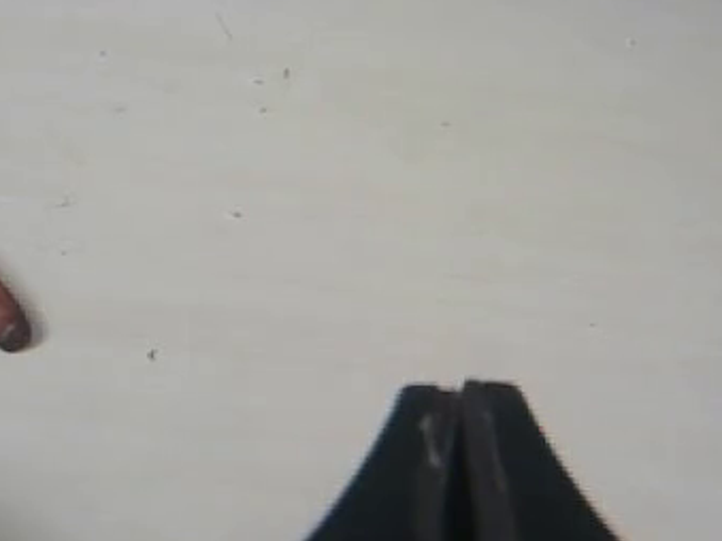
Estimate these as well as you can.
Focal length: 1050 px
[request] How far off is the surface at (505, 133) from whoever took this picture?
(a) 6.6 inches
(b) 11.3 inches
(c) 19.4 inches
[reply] c
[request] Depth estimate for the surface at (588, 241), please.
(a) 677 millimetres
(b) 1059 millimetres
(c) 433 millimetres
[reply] c
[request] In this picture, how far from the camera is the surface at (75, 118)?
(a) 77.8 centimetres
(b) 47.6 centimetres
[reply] b
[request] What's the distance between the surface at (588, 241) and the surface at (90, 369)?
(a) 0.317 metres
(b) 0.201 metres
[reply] b
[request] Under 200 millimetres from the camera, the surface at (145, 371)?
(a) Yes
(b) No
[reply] b
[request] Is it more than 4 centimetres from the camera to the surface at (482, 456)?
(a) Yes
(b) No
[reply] a
